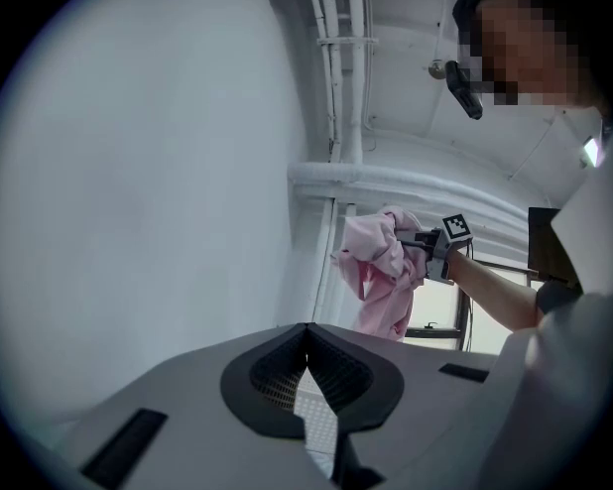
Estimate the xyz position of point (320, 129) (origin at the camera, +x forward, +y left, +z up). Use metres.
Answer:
(1.680, -0.188, 1.510)

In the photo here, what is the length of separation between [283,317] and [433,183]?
165.4 cm

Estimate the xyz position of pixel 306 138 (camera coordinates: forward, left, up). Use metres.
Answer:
(1.400, -0.006, 1.131)

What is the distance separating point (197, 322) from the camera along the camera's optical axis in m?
0.464

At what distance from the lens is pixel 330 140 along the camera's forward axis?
1.438 m

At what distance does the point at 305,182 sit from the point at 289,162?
0.208m

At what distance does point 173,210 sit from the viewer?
1.166 ft

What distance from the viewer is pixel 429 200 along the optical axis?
3.355 feet

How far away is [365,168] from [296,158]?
0.610 metres

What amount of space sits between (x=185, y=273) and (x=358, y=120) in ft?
5.822

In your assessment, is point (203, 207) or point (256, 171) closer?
point (203, 207)

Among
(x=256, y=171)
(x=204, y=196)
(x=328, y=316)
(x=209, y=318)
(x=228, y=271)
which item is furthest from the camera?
(x=328, y=316)

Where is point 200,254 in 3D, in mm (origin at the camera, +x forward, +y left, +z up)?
(479, 386, -32)

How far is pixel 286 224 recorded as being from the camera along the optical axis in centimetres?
122.4

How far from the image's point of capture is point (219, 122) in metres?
0.436

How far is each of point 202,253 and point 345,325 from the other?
1.196 metres

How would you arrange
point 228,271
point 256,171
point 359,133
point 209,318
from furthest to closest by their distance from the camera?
point 359,133 → point 256,171 → point 228,271 → point 209,318

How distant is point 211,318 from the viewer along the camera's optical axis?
53.8 centimetres

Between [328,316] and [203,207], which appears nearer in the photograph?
[203,207]

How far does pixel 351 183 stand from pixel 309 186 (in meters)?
0.348

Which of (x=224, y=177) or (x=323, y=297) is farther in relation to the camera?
(x=323, y=297)

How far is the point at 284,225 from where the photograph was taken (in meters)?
1.191

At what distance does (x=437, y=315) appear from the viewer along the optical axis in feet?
4.188
